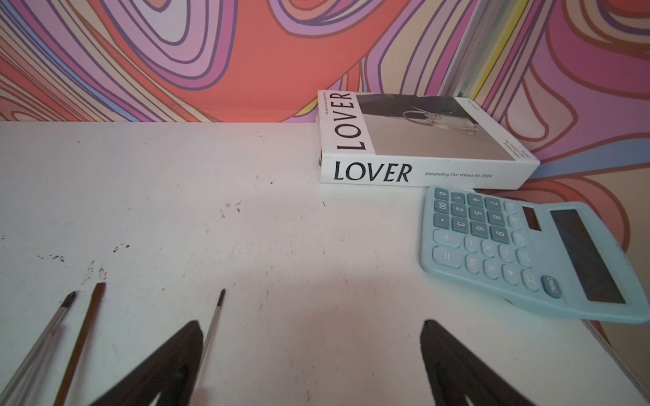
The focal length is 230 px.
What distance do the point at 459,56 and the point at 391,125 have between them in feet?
0.595

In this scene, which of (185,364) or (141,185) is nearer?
(185,364)

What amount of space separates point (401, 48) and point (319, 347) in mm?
396

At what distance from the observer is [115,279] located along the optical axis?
18.3cm

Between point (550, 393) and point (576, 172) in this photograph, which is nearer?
point (550, 393)

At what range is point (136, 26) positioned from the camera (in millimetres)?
304

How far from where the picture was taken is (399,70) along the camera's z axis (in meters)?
0.379

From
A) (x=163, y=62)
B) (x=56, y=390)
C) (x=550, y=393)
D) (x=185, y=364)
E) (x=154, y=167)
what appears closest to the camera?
(x=185, y=364)

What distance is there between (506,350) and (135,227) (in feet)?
1.121

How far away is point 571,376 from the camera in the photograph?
177 millimetres

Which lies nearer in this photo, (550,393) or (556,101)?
(550,393)

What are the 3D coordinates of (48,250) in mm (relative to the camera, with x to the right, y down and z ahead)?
(-245, 40, 192)

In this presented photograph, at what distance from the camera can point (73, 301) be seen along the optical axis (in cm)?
16.8

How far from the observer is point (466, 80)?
39.3cm

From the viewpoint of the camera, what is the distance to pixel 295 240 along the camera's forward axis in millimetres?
229

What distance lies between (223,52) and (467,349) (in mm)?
414

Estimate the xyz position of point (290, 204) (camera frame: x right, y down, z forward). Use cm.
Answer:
(-4.0, 0.1, 26.0)

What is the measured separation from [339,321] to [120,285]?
7.09 inches

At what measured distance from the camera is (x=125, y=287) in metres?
0.179

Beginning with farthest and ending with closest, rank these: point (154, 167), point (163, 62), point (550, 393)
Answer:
point (163, 62) → point (154, 167) → point (550, 393)

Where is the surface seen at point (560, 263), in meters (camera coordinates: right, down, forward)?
(0.208, 0.050, 0.210)

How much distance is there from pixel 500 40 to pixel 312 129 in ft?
1.000

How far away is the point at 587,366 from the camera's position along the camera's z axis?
0.600 ft
